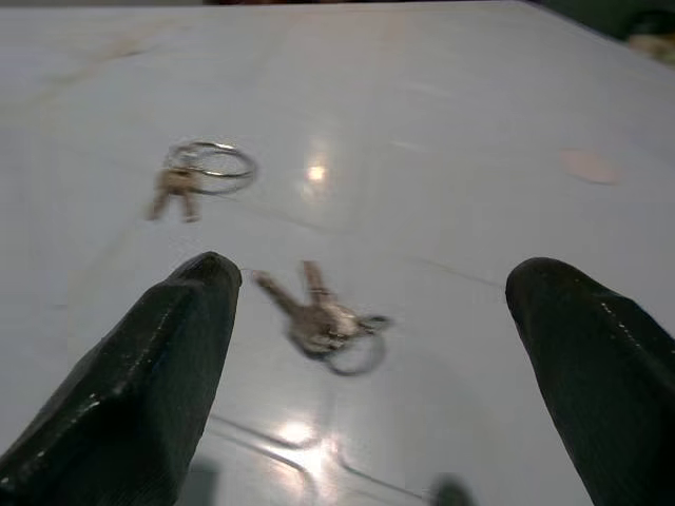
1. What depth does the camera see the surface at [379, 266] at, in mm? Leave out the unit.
212
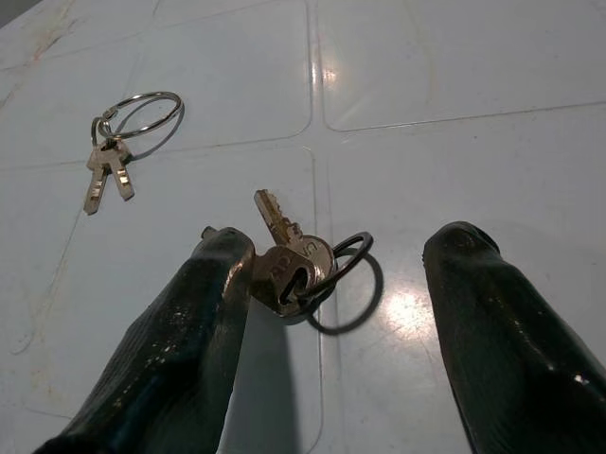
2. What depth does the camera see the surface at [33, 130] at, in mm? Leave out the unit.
225
